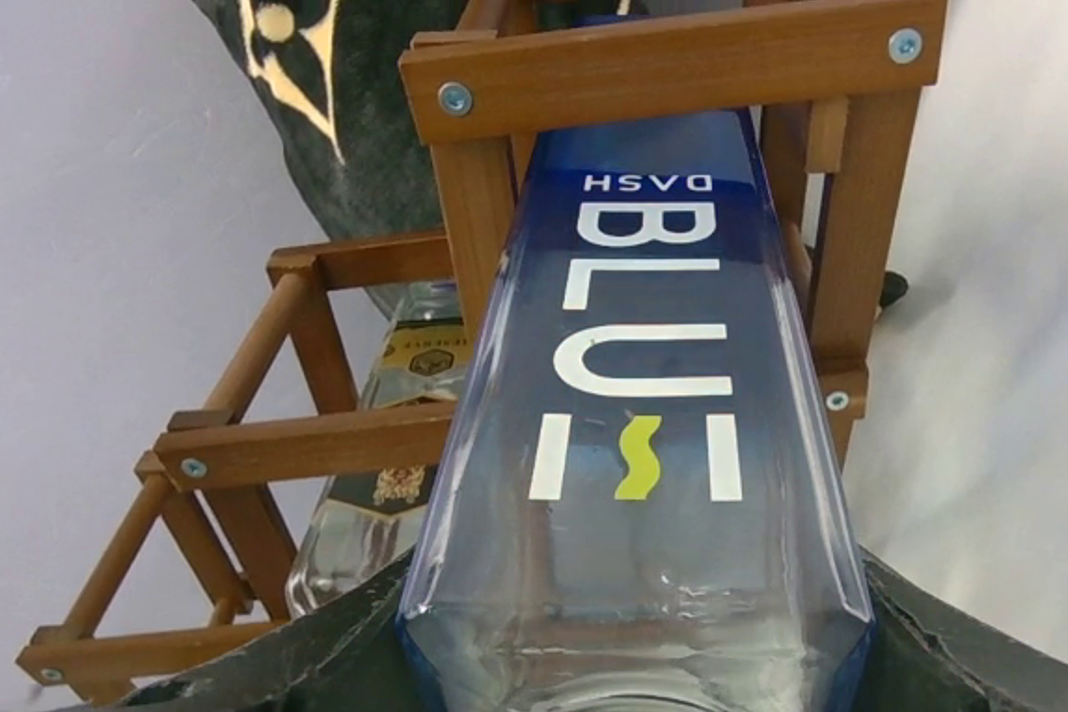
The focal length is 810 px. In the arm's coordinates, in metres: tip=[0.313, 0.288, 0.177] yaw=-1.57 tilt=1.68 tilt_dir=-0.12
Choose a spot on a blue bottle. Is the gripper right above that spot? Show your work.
Blue bottle: pixel (638, 608)
Where the gripper would land: (640, 538)
Offset right in the picture ≈ 0.026 m
Offset up in the picture ≈ -0.042 m
Picture right, in the arm's axes = (cos(yaw), sin(yaw)) = (cos(-1.57), sin(-1.57)) = (0.001, -1.000)
Picture up, in the arm's axes = (-sin(yaw), cos(yaw)) = (1.000, 0.001)
Move = offset right · picture right + offset up · picture up = 0.026 · (0.001, -1.000) + (-0.042) · (1.000, 0.001) = (-0.042, -0.026) m
New position = tip + move = (0.313, 0.288) + (-0.042, -0.026) = (0.271, 0.262) m
Distance to move = √((-0.042)² + (-0.026)²) = 0.049 m
Lined up (within 0.02 m)? 0.049 ≥ 0.02, so no
